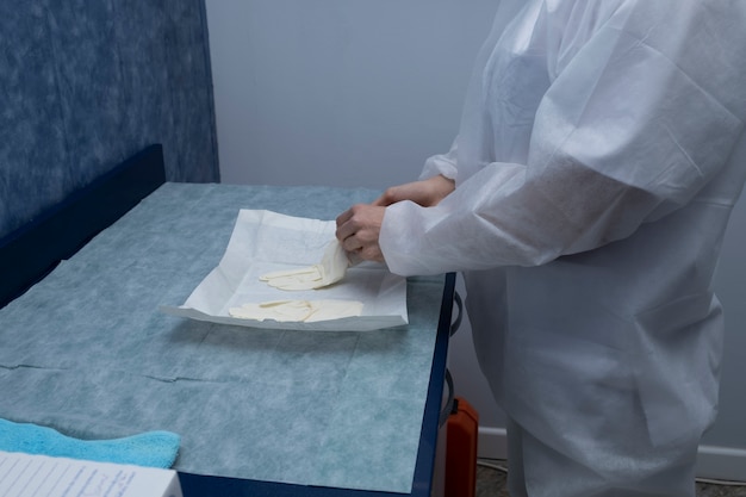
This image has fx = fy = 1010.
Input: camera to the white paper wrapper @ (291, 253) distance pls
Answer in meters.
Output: 1.556 meters
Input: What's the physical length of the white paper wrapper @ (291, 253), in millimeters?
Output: 360 millimeters
